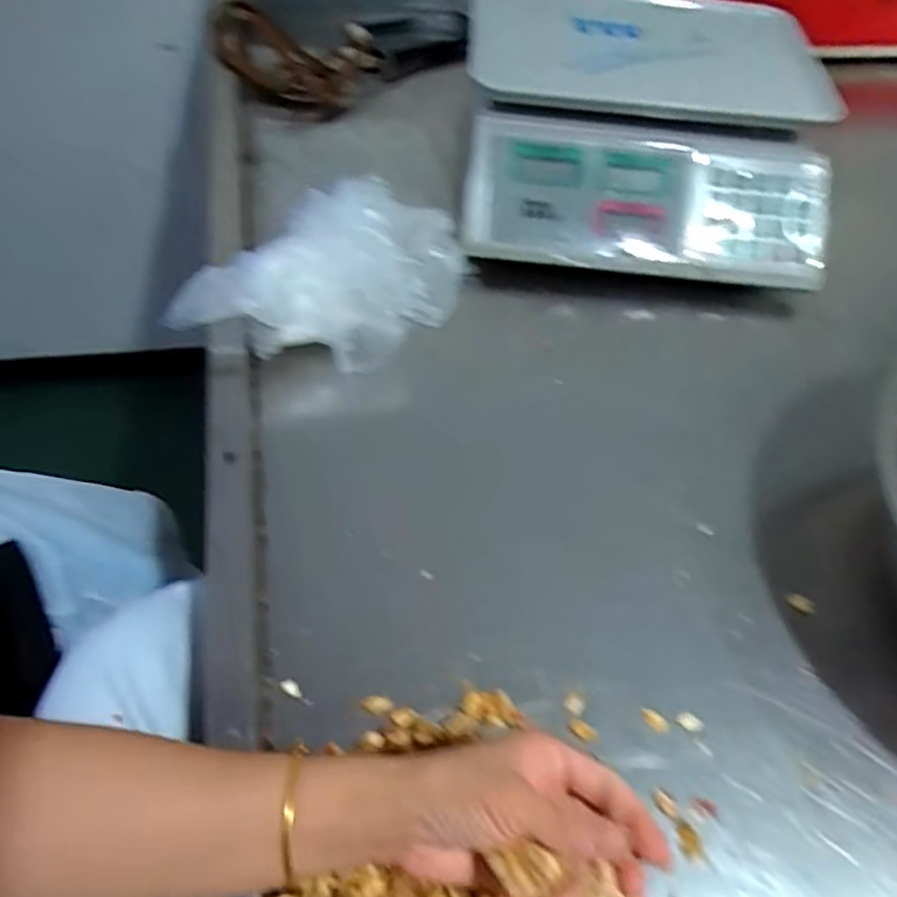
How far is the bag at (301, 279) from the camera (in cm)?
47.7
